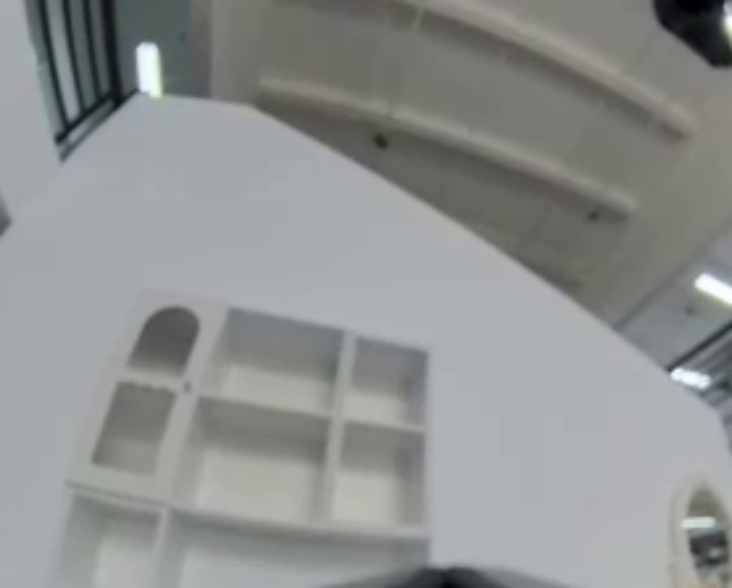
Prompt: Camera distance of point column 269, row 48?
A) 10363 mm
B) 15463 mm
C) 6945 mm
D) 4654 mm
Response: D)

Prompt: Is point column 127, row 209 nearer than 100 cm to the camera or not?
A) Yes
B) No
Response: B)

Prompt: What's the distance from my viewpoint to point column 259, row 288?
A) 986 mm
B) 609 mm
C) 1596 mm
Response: C)

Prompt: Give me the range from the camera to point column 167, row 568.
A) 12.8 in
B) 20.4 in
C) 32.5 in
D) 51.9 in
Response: C)

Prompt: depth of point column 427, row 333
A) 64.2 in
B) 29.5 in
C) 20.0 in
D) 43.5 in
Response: A)

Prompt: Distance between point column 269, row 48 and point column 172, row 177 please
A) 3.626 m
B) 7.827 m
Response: A)

